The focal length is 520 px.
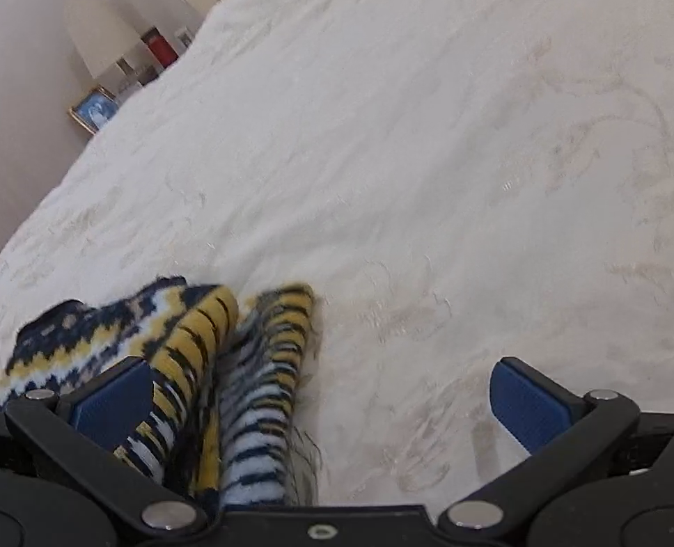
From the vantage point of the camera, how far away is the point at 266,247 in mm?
296

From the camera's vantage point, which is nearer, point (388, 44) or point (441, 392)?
point (441, 392)

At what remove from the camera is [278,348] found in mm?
218

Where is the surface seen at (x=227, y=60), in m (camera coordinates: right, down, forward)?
(-0.165, -0.321, 0.723)

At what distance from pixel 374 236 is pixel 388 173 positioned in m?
0.048

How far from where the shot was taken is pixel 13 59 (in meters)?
1.290

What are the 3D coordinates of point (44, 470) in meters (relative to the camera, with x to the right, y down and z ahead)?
(-0.047, 0.033, 0.070)

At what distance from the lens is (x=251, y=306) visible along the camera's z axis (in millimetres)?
264

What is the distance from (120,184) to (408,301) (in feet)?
1.551

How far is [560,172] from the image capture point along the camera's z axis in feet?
0.665

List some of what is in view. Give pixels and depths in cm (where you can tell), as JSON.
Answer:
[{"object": "lamp", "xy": [100, 31], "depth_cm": 133.9}, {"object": "garment", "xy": [208, 379]}, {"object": "bedspread", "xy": [528, 136], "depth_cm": 22.9}]

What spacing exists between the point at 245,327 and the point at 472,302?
0.113 metres

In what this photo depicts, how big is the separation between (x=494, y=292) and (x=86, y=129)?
1563mm

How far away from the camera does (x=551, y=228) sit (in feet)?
0.613

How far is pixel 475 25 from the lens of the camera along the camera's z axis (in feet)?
1.138

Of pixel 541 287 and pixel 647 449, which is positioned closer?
pixel 647 449

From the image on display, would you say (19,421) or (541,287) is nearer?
(19,421)

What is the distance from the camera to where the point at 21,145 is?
1328 millimetres
